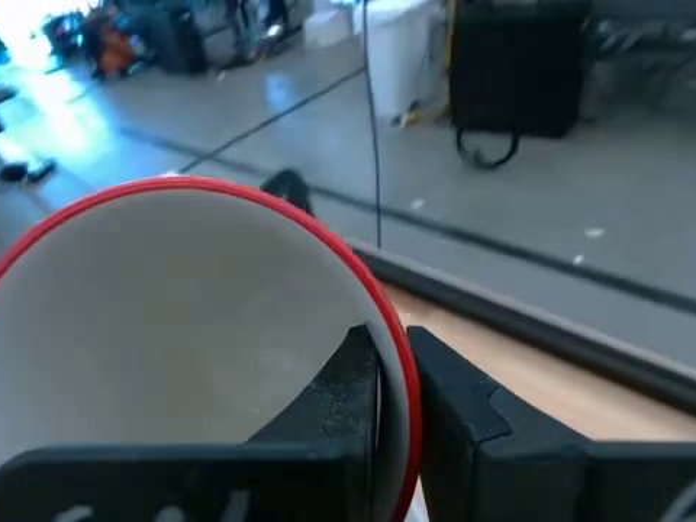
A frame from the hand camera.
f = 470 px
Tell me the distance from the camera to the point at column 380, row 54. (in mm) 2799 mm
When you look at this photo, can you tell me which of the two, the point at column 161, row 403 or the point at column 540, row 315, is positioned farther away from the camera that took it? the point at column 540, row 315
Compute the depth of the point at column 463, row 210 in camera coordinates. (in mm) 1975 mm
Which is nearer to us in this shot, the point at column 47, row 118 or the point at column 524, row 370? the point at column 524, row 370
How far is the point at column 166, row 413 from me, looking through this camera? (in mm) 126 mm
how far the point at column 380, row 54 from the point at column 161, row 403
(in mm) 2964 mm
